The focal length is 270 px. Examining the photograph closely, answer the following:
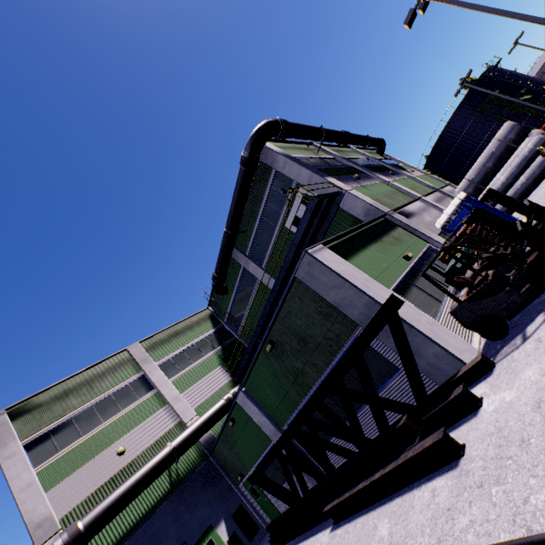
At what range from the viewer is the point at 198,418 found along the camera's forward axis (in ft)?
58.4

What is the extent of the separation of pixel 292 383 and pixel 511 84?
186 feet

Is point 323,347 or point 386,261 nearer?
point 323,347

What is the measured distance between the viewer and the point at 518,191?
16.0m

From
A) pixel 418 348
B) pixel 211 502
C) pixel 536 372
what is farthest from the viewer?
pixel 211 502

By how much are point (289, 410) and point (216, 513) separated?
31.8ft

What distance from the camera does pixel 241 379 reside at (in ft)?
72.8

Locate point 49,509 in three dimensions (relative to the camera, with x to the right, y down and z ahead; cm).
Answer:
(-1092, 1163, 1337)

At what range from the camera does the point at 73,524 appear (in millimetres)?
12492

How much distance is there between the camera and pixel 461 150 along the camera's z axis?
4494cm

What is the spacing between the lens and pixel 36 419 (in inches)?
632

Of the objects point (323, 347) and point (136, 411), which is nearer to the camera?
point (323, 347)

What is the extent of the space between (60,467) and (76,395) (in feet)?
13.4

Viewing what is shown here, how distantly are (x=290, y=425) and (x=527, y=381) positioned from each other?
7.14 meters

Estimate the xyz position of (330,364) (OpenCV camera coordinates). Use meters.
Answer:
(1.95, 3.06, 9.12)

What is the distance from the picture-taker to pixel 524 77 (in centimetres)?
4162

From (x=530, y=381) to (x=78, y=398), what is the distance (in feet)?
72.7

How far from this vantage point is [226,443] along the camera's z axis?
51.7ft

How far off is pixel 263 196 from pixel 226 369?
1376 cm

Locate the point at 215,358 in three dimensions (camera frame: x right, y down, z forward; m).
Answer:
(-4.75, 7.25, 22.84)

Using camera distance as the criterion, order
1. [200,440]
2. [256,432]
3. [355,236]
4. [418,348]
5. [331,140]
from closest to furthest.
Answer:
[418,348]
[355,236]
[256,432]
[200,440]
[331,140]

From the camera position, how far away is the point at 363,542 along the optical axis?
5492 mm

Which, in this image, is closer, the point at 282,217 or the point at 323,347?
the point at 323,347
